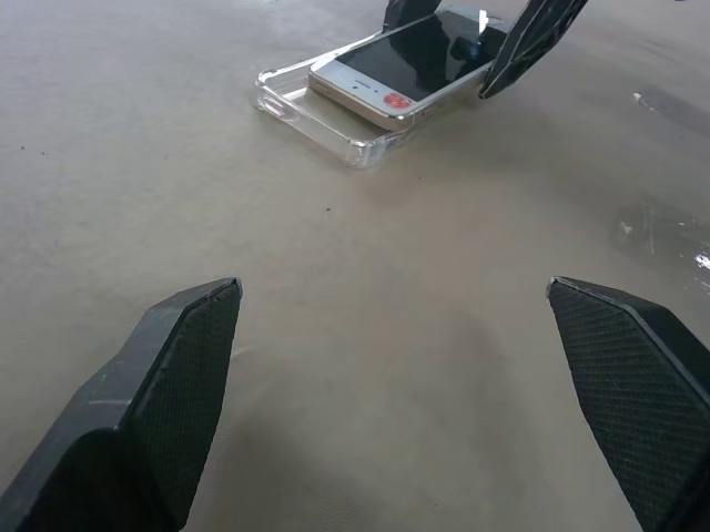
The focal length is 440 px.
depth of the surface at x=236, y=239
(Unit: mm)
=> 130mm
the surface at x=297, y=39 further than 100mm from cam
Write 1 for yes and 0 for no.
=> 1
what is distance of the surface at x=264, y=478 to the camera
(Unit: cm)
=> 9.0cm
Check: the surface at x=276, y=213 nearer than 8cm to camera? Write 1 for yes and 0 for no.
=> 0
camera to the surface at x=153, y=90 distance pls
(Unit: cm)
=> 16.9cm
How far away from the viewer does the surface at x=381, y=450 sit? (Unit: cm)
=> 10.1cm
